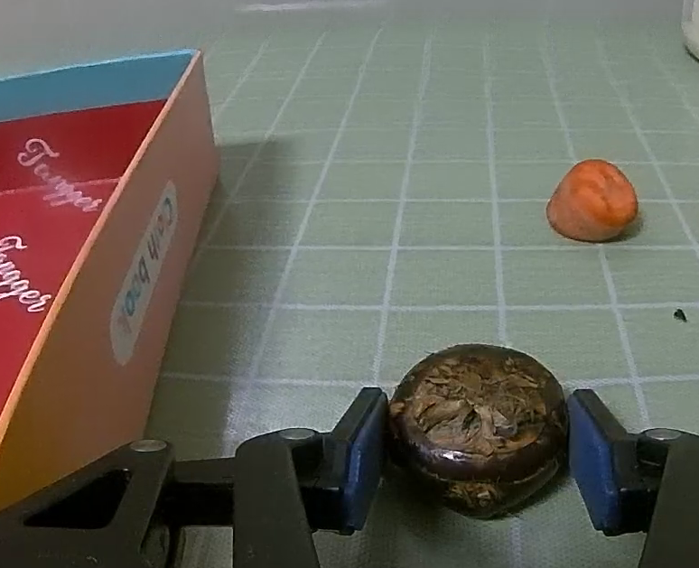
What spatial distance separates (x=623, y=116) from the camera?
0.322 metres

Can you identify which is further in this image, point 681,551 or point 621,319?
point 621,319

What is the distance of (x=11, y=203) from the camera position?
29.8 cm

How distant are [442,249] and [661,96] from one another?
0.196 metres

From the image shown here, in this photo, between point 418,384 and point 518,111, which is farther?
point 518,111

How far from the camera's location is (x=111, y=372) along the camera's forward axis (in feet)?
0.526

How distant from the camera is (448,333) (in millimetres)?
206

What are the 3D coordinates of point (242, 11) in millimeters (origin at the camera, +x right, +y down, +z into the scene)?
(-93, -216, 510)

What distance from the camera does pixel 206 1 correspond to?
51.1 centimetres

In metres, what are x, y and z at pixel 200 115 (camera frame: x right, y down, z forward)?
(-0.063, -0.068, 0.269)

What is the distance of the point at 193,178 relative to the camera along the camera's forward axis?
0.261 meters

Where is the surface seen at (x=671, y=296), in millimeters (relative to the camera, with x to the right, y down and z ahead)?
(106, 5, 205)

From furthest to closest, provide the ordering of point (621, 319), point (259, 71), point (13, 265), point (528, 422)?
point (259, 71)
point (13, 265)
point (621, 319)
point (528, 422)

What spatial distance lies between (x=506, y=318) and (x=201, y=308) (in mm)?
102

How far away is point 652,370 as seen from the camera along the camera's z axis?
0.181 m

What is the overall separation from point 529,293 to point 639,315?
3.7cm

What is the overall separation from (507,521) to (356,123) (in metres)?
0.237

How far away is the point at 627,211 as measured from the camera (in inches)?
8.95

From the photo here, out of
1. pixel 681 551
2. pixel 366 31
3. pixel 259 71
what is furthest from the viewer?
pixel 366 31

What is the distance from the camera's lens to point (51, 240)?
270 millimetres

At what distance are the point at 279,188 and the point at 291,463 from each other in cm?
20.5

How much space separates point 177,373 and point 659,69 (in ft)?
1.115

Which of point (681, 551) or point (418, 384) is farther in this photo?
point (418, 384)
